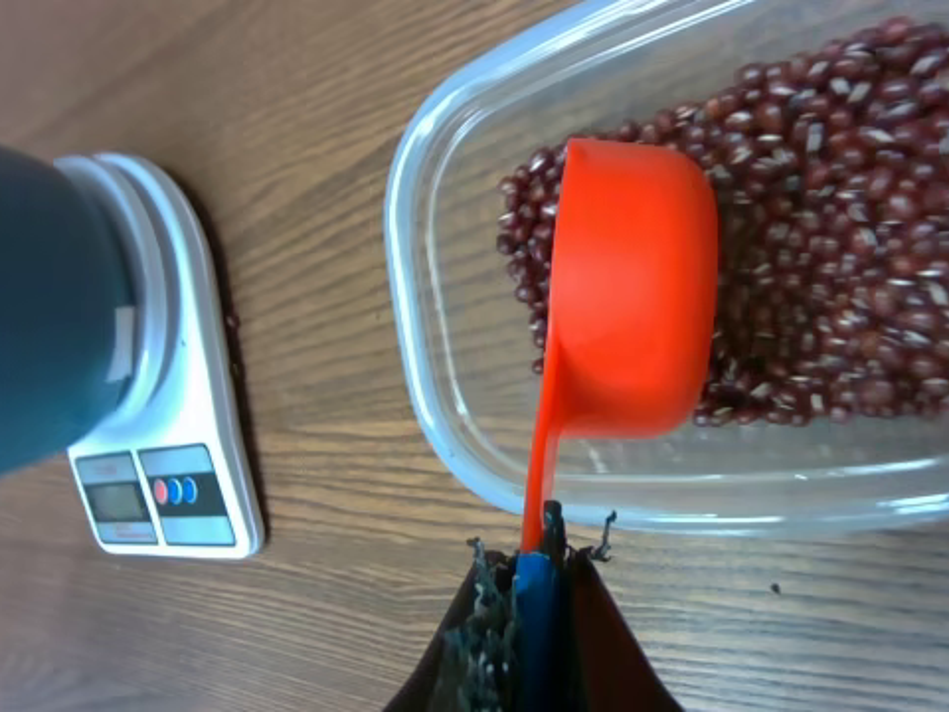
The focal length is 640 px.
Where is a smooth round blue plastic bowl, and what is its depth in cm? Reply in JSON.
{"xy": [30, 289], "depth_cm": 25.0}
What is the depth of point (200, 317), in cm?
31.2
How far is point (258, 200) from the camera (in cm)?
31.4
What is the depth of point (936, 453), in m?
0.18
